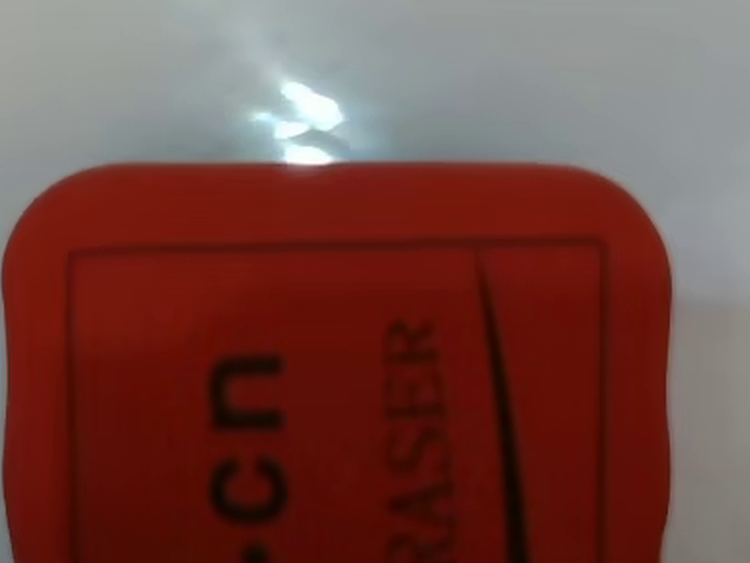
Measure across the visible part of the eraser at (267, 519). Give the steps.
Real size ≈ 4.9 cm
Endpoints: (8, 519), (665, 519)
Size in the image = 665 - 8 = 657 px
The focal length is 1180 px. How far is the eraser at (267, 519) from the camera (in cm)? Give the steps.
Depth = focal length * real size / size in the image = 1180 * 4.9 / 657 = 8.8 cm
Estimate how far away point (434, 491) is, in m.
0.09
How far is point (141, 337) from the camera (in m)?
0.09
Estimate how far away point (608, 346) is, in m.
0.09
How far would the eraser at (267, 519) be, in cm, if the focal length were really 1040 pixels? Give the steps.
Depth = focal length * real size / size in the image = 1040 * 4.9 / 657 = 7.8 cm
